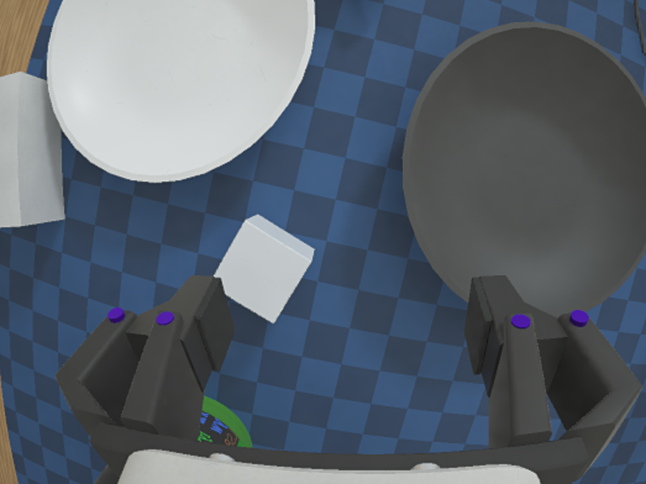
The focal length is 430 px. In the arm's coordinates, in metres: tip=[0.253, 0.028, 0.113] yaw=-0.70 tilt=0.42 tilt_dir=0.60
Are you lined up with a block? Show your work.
Block: pixel (263, 267)
Where the gripper would land: (338, 253)
Gap right in the picture ≈ -0.032 m
Gap up in the picture ≈ 0.001 m
Picture right, in the arm's axes = (cos(yaw), sin(yaw)) = (cos(-0.70), sin(-0.70)) = (0.765, -0.644)
Picture up, in the arm's axes = (-sin(yaw), cos(yaw)) = (0.644, 0.765)
Move = gap right · picture right + gap up · picture up = -0.032 · (0.765, -0.644) + 0.001 · (0.644, 0.765) = (-0.024, 0.021) m
Goal = tip + move = (0.253, 0.028) + (-0.024, 0.021) = (0.229, 0.049) m
Distance to move = √((-0.024)² + 0.021²) = 0.032 m
Lined up (within 0.02 m)? 0.032 ≥ 0.02, so no
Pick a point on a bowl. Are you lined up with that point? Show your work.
Bowl: pixel (534, 167)
Where the gripper would land: (338, 253)
Gap right in the picture ≈ 0.102 m
Gap up in the picture ≈ 0.042 m
Picture right, in the arm's axes = (cos(yaw), sin(yaw)) = (cos(-0.70), sin(-0.70)) = (0.765, -0.644)
Picture up, in the arm's axes = (-sin(yaw), cos(yaw)) = (0.644, 0.765)
Move = gap right · picture right + gap up · picture up = 0.102 · (0.765, -0.644) + 0.042 · (0.644, 0.765) = (0.105, -0.034) m
Goal = tip + move = (0.253, 0.028) + (0.105, -0.034) = (0.358, -0.006) m
Distance to move = √(0.105² + (-0.034)²) = 0.110 m
Lined up (within 0.02 m)? 0.110 ≥ 0.02, so no
